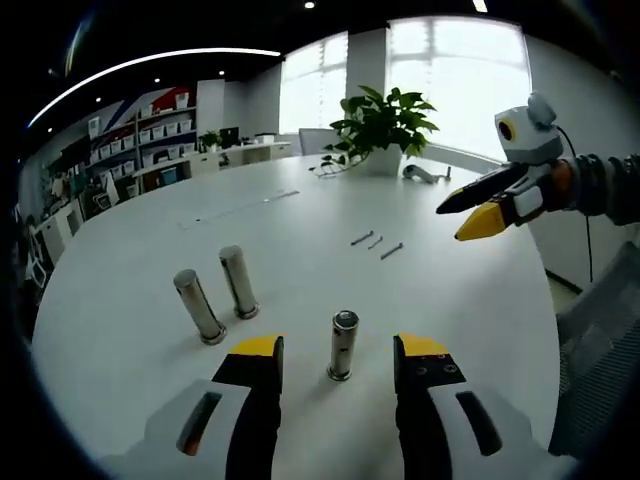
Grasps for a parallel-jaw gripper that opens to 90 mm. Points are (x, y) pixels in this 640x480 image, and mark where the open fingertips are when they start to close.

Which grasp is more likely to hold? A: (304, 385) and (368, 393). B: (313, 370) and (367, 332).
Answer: B

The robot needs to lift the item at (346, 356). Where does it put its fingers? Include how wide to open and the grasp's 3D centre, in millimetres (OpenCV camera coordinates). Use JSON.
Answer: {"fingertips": [[314, 346], [370, 353]], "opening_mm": 35, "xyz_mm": [6, 65, 118]}

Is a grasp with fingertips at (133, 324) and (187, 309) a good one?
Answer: No

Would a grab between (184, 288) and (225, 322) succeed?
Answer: Yes

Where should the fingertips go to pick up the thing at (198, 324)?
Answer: [[176, 318], [220, 296]]

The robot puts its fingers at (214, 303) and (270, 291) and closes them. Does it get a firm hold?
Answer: No

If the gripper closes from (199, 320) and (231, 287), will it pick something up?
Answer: No

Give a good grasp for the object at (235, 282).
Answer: [[223, 302], [250, 264]]

